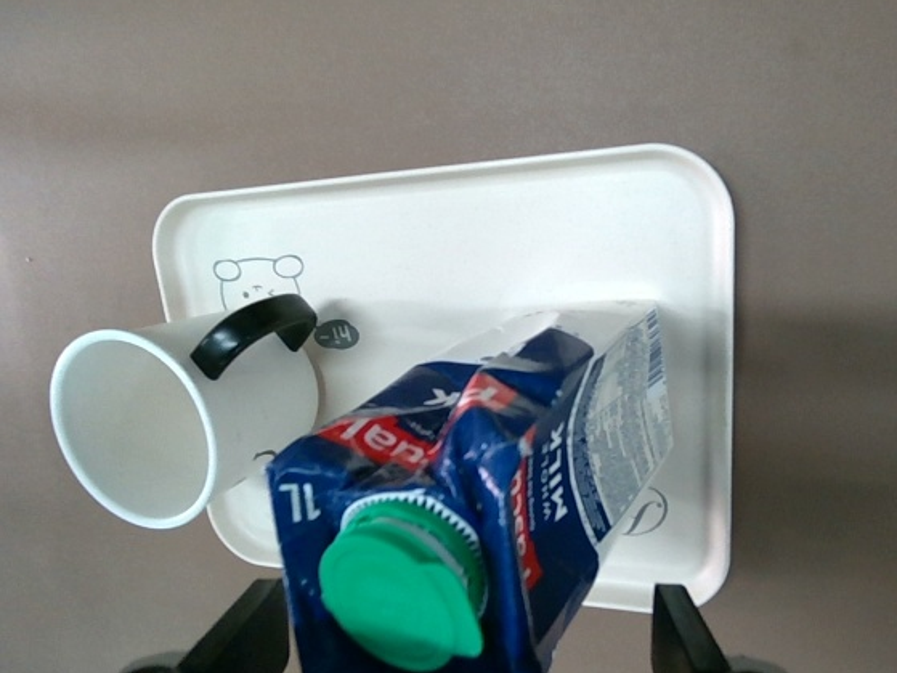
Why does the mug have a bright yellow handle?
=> The mug's handle is actually black, not yellow.
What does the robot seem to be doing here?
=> Probably picking up or placing a carton
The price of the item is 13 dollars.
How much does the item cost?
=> 13 dollars
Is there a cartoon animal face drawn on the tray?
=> Yes, there is.
